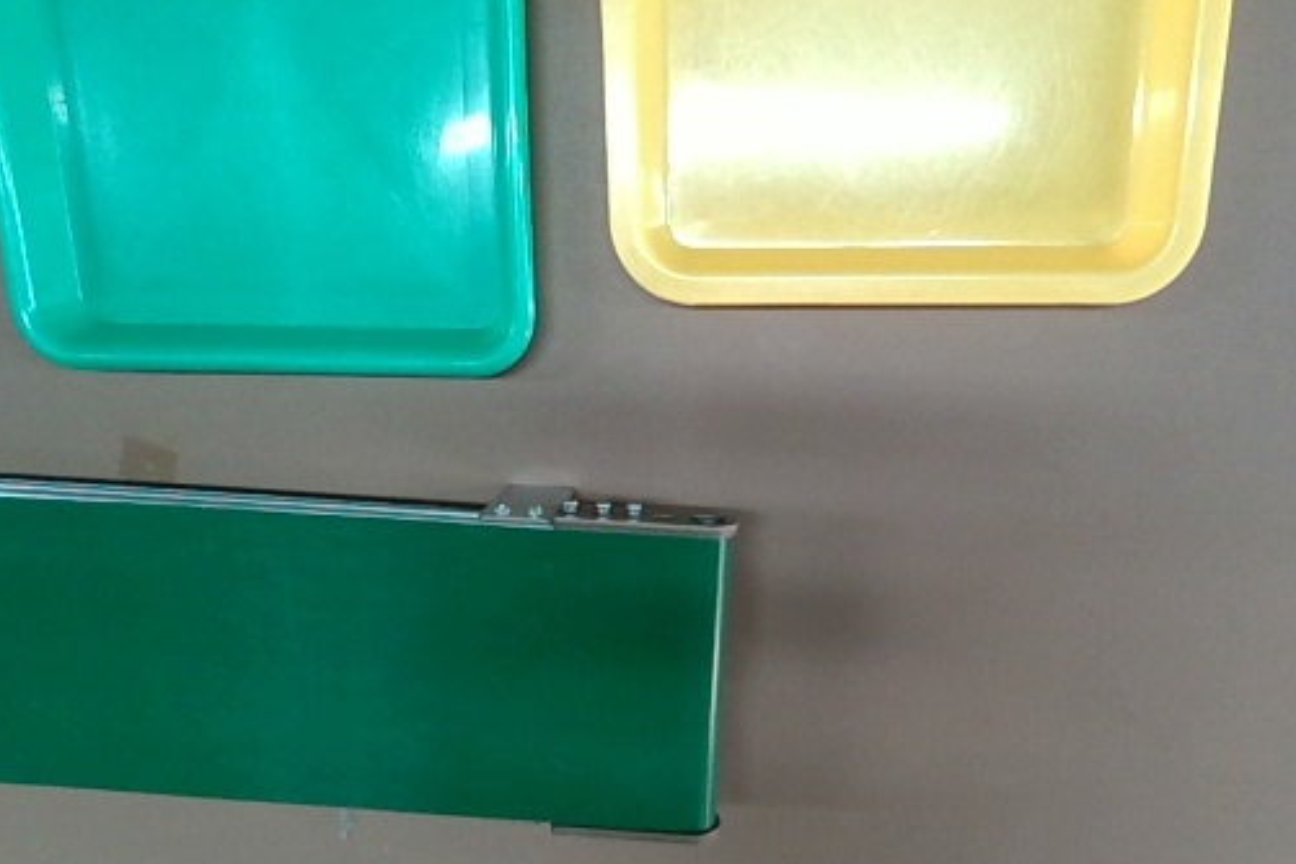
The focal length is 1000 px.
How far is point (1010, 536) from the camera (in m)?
0.510
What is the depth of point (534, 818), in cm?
48.7
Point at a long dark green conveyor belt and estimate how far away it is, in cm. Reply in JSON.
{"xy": [306, 650], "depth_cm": 46.7}
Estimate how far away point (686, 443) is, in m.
0.505
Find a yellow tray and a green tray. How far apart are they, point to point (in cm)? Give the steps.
Yellow tray: at (927, 99), depth ≈ 45.3 cm
Green tray: at (254, 122), depth ≈ 46.9 cm
Offset across the image ≈ 31.4 cm
Depth offset = 46.9 - 45.3 = 1.6 cm
Total distance = √(offset across the image² + depth offset²) = √(31.4² + 1.6²) = 31.4 cm
